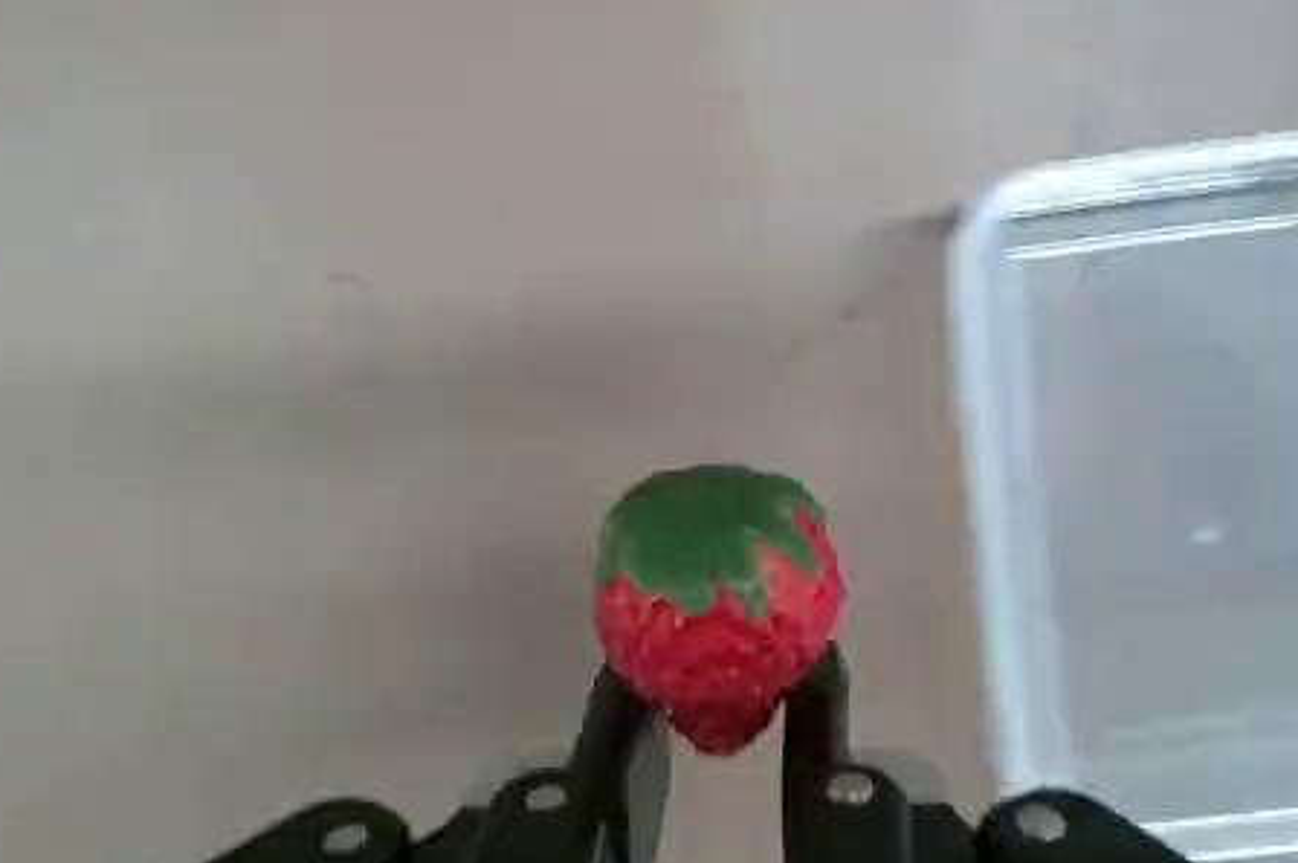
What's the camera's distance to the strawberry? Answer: 5.2 inches.
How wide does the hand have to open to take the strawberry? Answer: 1.3 inches.
